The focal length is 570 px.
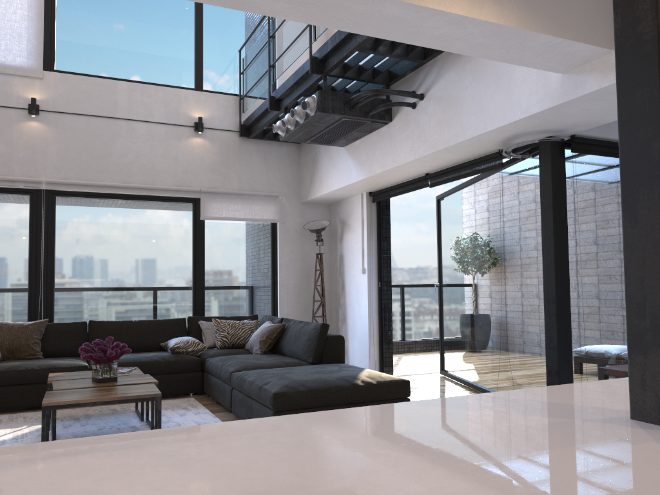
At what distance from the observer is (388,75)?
201 inches

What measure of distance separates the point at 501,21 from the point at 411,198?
42.5m

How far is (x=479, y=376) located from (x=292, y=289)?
8.41ft

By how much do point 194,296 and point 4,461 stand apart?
19.0ft

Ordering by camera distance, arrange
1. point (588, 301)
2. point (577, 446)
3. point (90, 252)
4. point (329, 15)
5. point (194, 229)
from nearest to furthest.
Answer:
point (577, 446) → point (329, 15) → point (588, 301) → point (90, 252) → point (194, 229)

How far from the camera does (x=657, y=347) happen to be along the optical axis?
109cm

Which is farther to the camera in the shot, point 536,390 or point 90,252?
point 90,252

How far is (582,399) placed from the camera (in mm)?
1347

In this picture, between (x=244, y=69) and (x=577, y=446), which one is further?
(x=244, y=69)

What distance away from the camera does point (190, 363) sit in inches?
207

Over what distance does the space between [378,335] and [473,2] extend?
4246mm

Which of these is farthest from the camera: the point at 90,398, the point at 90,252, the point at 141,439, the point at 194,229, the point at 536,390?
the point at 194,229

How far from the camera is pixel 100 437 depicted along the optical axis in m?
1.05

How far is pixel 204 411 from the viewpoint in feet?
15.0

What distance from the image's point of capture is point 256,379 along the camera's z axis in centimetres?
396

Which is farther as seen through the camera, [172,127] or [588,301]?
[172,127]

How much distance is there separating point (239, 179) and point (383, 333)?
2.48m

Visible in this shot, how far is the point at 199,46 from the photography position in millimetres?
6763

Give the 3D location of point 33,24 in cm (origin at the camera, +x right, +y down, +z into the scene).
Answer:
(-310, -243, 598)

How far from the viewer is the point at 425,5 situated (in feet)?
8.32

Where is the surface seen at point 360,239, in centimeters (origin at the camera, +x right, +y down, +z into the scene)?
(35, -19, 651)

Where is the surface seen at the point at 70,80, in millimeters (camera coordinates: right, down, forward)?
(-2772, -1881, 6106)

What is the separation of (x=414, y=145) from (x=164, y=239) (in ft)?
10.5
